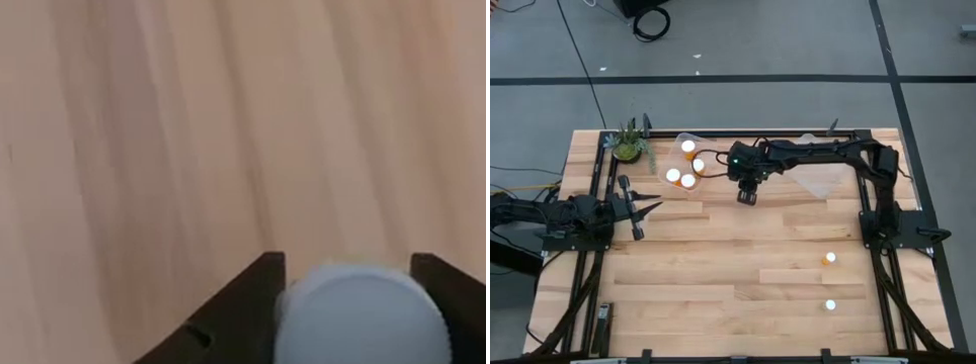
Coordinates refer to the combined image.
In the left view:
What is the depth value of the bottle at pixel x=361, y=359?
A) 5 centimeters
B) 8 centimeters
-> B) 8 centimeters
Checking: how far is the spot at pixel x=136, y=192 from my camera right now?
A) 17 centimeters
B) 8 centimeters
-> A) 17 centimeters
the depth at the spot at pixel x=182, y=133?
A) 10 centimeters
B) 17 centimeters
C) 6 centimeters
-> B) 17 centimeters
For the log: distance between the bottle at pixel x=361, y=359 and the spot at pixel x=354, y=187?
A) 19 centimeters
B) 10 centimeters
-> B) 10 centimeters
